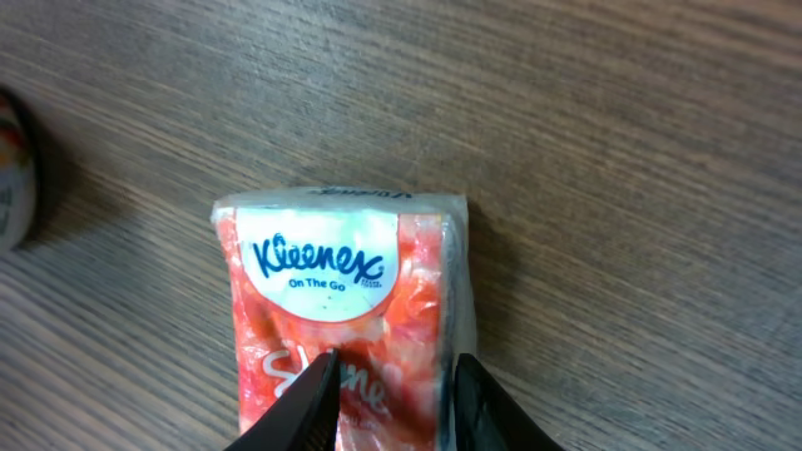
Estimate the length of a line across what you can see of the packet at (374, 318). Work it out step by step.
Actual size ≈ 5.6 cm
Edge pixels: (235, 323), (472, 315)
Apparent size = √((472 − 235)² + (323 − 315)²) = 237 px
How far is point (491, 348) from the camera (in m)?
0.102
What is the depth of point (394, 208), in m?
0.081
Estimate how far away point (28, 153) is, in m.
0.133
